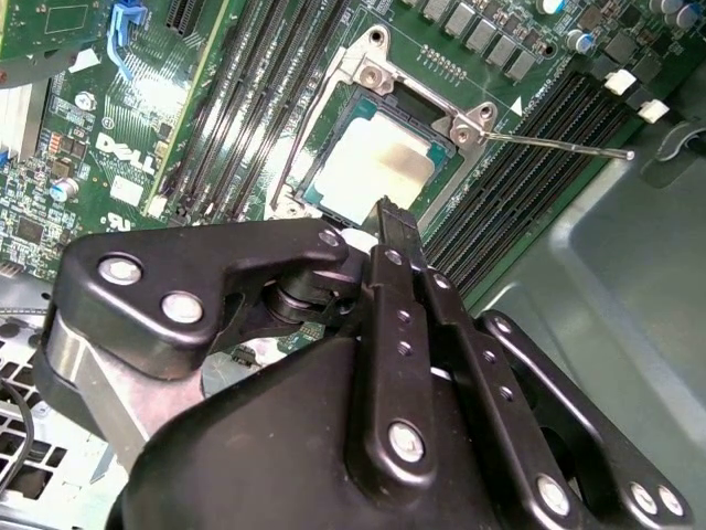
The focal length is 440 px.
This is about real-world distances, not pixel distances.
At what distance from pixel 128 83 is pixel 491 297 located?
19.9 centimetres

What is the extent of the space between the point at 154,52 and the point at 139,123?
0.03 metres

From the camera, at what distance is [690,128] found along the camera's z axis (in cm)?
16.8

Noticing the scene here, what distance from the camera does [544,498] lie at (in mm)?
65

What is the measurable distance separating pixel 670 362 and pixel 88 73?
0.789 ft

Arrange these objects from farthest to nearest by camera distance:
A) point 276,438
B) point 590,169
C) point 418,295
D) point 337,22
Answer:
1. point 590,169
2. point 337,22
3. point 418,295
4. point 276,438

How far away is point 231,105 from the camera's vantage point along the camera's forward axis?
0.592ft

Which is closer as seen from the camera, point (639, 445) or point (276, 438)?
point (276, 438)

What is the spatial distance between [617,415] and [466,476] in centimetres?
10.5

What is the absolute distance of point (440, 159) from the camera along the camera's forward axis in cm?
19.1

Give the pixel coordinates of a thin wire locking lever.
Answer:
(562, 144)

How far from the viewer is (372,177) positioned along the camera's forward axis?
19.3 cm

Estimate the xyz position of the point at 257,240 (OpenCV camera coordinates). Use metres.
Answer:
(-0.021, -0.005, 0.099)

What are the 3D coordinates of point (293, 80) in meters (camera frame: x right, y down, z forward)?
(-0.024, -0.074, 0.177)

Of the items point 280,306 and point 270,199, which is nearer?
point 280,306

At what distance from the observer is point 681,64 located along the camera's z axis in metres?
0.18

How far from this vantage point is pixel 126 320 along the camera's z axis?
6.4cm

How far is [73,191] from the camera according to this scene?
201 mm
